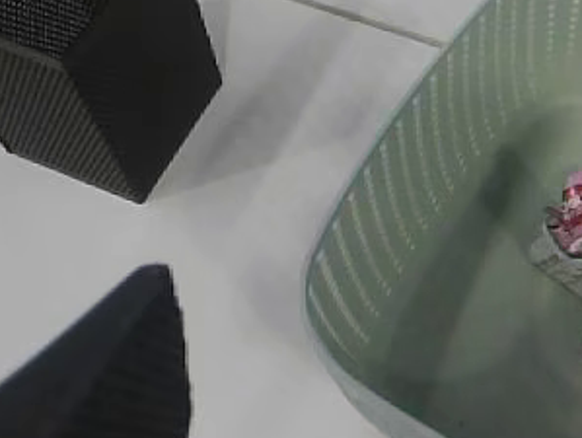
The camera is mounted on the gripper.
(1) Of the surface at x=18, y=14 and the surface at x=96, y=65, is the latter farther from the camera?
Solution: no
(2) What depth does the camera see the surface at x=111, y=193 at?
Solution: 436 mm
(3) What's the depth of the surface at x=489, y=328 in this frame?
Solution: 382 mm
